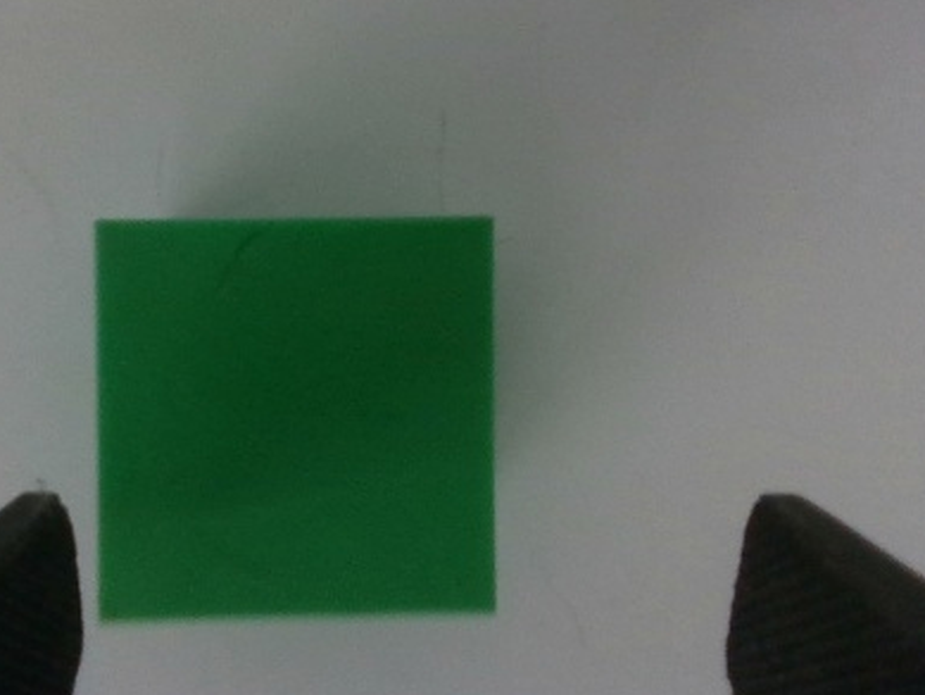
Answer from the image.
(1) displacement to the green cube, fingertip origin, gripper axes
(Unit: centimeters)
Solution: left by 1.3; up by 1.3; forward by 2.4
